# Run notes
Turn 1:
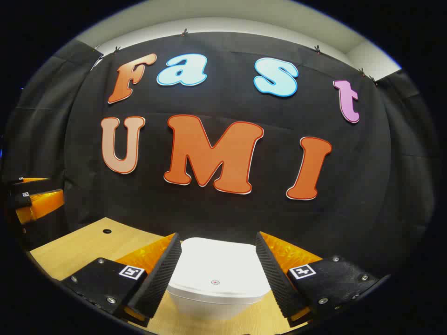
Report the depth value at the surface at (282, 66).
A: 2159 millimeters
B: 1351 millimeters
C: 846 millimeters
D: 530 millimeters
D
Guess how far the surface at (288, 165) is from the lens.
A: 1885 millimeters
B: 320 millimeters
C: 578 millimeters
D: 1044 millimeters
C
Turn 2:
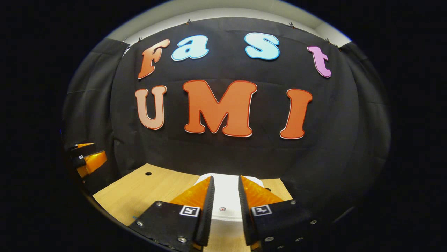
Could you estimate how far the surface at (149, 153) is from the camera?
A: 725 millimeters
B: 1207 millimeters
A
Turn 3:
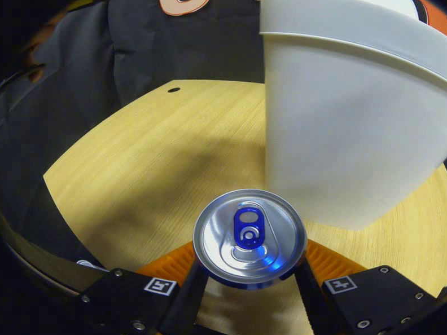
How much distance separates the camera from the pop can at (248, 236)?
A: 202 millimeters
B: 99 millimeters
B
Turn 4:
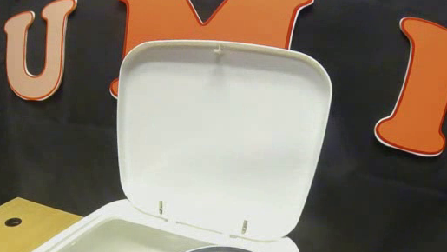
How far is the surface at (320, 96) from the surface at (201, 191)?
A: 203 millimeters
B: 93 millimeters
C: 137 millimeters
C
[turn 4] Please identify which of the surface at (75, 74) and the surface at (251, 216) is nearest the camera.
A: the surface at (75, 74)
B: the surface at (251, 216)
B
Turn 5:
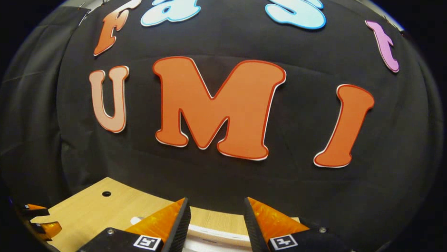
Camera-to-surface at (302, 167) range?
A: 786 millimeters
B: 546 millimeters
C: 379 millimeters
C
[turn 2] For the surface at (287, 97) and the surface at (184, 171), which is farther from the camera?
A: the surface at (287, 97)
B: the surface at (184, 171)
B
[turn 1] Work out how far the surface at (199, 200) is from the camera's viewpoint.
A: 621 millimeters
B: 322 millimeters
A
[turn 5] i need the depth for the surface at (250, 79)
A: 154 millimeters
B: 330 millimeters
B
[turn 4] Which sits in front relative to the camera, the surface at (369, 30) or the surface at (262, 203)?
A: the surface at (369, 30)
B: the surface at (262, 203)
B
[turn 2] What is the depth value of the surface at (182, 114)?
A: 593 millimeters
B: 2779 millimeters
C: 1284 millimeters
A
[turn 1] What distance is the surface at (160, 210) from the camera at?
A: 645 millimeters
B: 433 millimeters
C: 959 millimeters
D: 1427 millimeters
A
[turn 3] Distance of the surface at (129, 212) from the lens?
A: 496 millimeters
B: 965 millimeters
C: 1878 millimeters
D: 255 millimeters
D
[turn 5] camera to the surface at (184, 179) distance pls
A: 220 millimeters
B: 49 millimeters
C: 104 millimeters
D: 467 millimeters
D
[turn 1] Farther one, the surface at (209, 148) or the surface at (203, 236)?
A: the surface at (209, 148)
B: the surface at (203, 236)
B
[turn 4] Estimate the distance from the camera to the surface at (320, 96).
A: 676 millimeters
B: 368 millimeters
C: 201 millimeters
C
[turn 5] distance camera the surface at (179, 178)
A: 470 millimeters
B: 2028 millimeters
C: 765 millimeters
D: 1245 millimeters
A
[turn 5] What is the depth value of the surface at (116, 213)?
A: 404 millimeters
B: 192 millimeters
A
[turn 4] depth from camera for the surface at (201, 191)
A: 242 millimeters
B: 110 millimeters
A
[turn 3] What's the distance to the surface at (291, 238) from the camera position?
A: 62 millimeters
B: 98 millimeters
B
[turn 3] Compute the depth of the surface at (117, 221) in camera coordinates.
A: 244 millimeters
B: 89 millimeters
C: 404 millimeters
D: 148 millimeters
A
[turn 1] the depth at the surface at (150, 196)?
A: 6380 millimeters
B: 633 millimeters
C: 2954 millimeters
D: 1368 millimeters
B
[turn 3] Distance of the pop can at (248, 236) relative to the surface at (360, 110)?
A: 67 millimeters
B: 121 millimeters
B
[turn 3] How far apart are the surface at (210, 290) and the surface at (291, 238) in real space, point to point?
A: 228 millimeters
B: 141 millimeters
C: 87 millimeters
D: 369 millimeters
B
